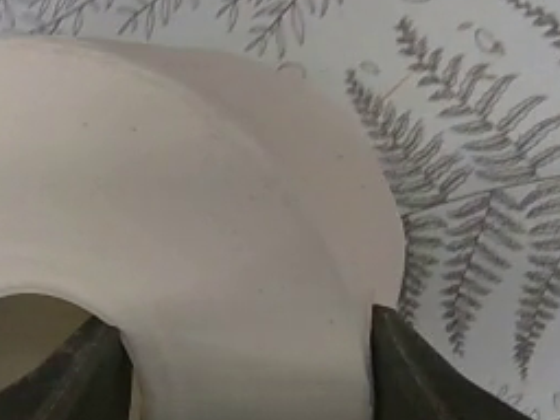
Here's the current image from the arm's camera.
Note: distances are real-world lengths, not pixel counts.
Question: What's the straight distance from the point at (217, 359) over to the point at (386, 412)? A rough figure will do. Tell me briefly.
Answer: 3cm or so.

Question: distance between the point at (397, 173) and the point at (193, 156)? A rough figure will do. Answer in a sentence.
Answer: That's roughly 12cm.

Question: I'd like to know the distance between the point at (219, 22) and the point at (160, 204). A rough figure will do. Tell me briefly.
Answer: About 13cm, straight-line.

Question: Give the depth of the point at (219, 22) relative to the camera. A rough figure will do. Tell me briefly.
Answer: 25cm or so.

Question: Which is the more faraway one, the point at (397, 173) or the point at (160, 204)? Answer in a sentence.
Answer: The point at (397, 173) is further away.

